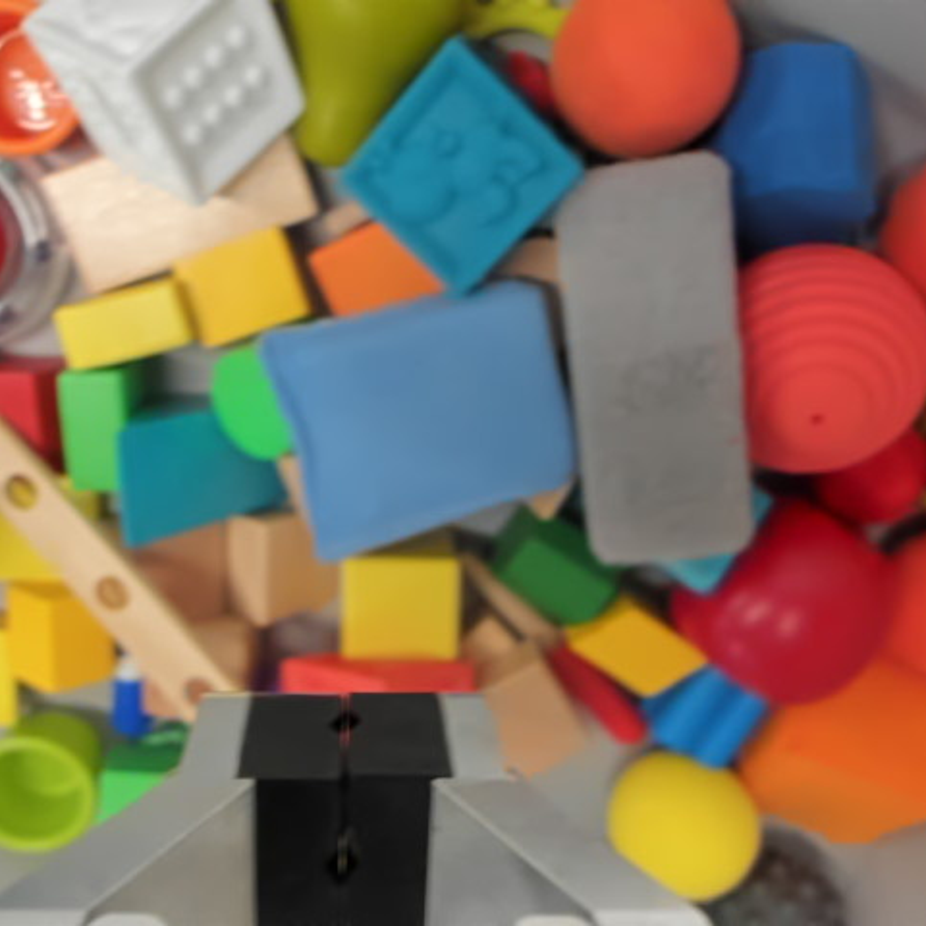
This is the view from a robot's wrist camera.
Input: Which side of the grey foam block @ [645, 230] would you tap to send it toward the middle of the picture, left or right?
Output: Right
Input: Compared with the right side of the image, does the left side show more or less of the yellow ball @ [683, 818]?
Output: Less
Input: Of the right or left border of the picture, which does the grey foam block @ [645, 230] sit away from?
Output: Left
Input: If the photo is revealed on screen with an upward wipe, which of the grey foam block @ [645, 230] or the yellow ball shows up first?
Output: The yellow ball
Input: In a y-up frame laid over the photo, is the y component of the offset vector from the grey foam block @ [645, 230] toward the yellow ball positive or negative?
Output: Negative
